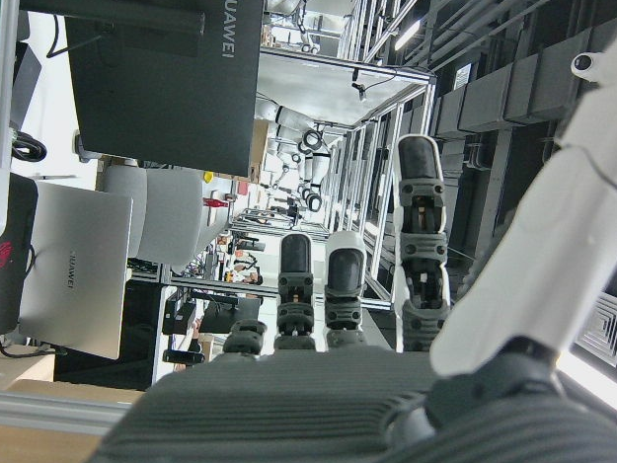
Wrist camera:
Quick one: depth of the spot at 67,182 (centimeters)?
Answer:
Around 103.8 centimetres.
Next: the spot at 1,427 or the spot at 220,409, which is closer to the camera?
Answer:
The spot at 220,409.
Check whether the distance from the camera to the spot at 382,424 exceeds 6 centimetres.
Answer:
Yes.
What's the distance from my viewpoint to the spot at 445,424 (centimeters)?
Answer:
Around 8.7 centimetres.
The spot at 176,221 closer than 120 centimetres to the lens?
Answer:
No.
